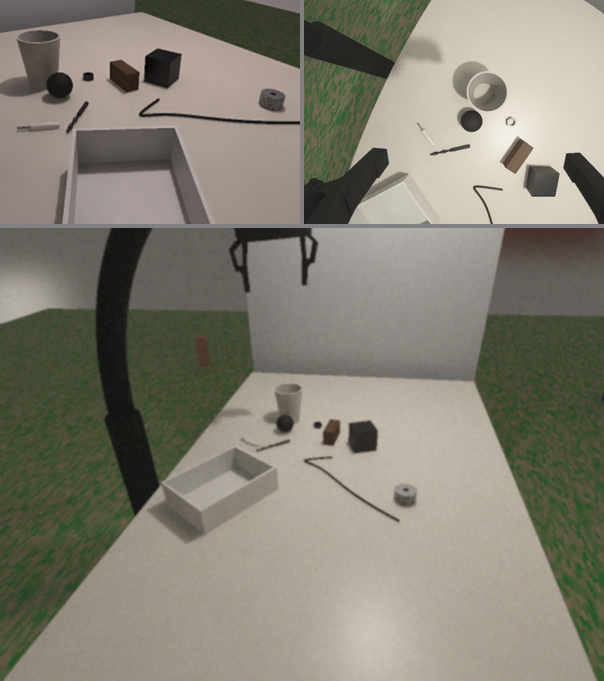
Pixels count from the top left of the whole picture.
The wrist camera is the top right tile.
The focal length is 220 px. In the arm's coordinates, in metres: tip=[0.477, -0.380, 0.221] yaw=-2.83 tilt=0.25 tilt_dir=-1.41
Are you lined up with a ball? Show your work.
Ball: pixel (471, 121)
Going straight down, the gripper lands at: (471, 121)
Gap right in the image ≈ 0.001 m
Gap up in the image ≈ 0.001 m
Image right, in the arm's axes = (cos(yaw), sin(yaw)) = (cos(-2.83), sin(-2.83)) = (-0.952, -0.307)
Image up, in the arm's axes = (-sin(yaw), cos(yaw)) = (0.307, -0.952)
Move = gap right · image right + gap up · image up = 0.001 · (-0.952, -0.307) + 0.001 · (0.307, -0.952) = (-0.001, -0.001) m
New position = tip + move = (0.477, -0.380) + (-0.001, -0.001) = (0.476, -0.381) m
Distance to move = √((-0.001)² + (-0.001)²) = 0.001 m
Lined up (within 0.02 m)? 0.001 < 0.02, so yes
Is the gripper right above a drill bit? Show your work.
Drill bit: pixel (451, 150)
Going straight down, the gripper lands at: (471, 121)
Gap right in the image ≈ -0.039 m
Gap up in the image ≈ -0.064 m
Image right, in the arm's axes = (cos(yaw), sin(yaw)) = (cos(-2.83), sin(-2.83)) = (-0.952, -0.307)
Image up, in the arm's axes = (-sin(yaw), cos(yaw)) = (0.307, -0.952)
Move = gap right · image right + gap up · image up = -0.039 · (-0.952, -0.307) + (-0.064) · (0.307, -0.952) = (0.017, 0.073) m
New position = tip + move = (0.477, -0.380) + (0.017, 0.073) = (0.494, -0.307) m
Distance to move = √(0.017² + 0.073²) = 0.075 m
Lined up (within 0.02 m)? 0.075 ≥ 0.02, so no
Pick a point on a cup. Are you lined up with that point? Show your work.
Cup: pixel (488, 91)
Going straight down, the gripper lands at: (471, 121)
Gap right in the image ≈ 0.033 m
Gap up in the image ≈ 0.058 m
Image right, in the arm's axes = (cos(yaw), sin(yaw)) = (cos(-2.83), sin(-2.83)) = (-0.952, -0.307)
Image up, in the arm's axes = (-sin(yaw), cos(yaw)) = (0.307, -0.952)
Move = gap right · image right + gap up · image up = 0.033 · (-0.952, -0.307) + 0.058 · (0.307, -0.952) = (-0.014, -0.065) m
New position = tip + move = (0.477, -0.380) + (-0.014, -0.065) = (0.463, -0.445) m
Distance to move = √((-0.014)² + (-0.065)²) = 0.066 m
Lined up (within 0.02 m)? 0.066 ≥ 0.02, so no
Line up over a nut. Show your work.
Nut: pixel (514, 123)
Going straight down, the gripper lands at: (471, 121)
Gap right in the image ≈ 0.090 m
Gap up in the image ≈ -0.006 m
Image right, in the arm's axes = (cos(yaw), sin(yaw)) = (cos(-2.83), sin(-2.83)) = (-0.952, -0.307)
Image up, in the arm's axes = (-sin(yaw), cos(yaw)) = (0.307, -0.952)
Move = gap right · image right + gap up · image up = 0.090 · (-0.952, -0.307) + (-0.006) · (0.307, -0.952) = (-0.088, -0.022) m
New position = tip + move = (0.477, -0.380) + (-0.088, -0.022) = (0.389, -0.402) m
Distance to move = √((-0.088)² + (-0.022)²) = 0.091 m
Lined up before moving (within 0.02 m)? 0.091 ≥ 0.02, so no
